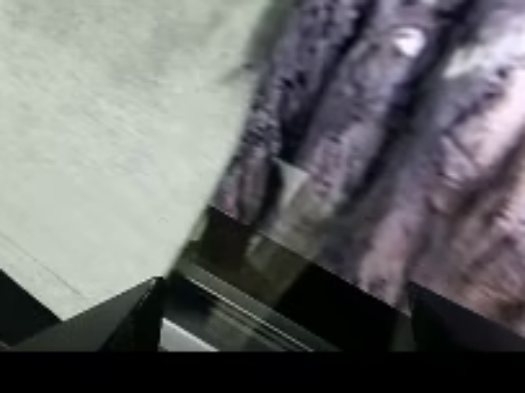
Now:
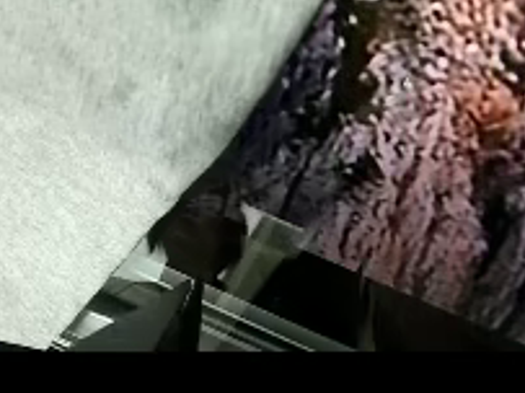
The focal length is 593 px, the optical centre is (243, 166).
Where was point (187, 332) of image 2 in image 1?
on the gripper
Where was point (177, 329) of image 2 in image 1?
on the gripper
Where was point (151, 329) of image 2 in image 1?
on the gripper
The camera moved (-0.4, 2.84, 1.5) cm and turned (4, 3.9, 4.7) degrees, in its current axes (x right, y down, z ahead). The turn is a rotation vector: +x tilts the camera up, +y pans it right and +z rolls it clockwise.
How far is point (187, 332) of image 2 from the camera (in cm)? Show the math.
In image 1: it moves with the camera, so can't triangulate
Estimated depth ≈ 18.1 cm
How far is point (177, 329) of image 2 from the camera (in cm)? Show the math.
In image 1: it moves with the camera, so can't triangulate
Estimated depth ≈ 16.8 cm
